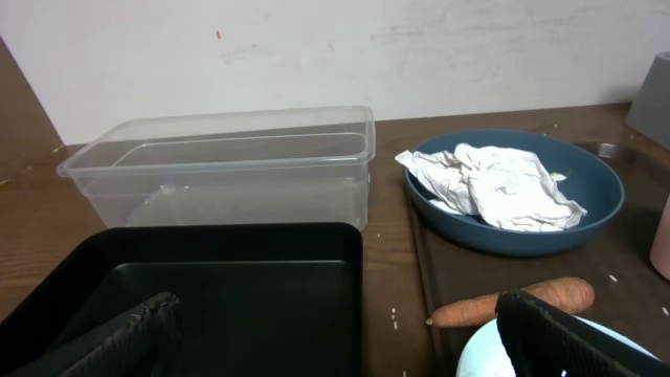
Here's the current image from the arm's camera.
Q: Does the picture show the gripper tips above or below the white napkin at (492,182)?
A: below
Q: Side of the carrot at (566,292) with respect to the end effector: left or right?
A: right
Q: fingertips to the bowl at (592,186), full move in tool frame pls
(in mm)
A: 255 mm to the right / 74 mm down / 233 mm forward
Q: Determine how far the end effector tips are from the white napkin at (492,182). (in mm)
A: about 286 mm
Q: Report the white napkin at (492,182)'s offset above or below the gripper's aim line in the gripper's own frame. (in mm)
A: 69 mm down
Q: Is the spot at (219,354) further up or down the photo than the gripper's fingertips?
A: down
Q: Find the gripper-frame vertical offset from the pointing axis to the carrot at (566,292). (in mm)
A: 105 mm down
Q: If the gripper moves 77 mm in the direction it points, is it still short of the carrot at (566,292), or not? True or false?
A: true
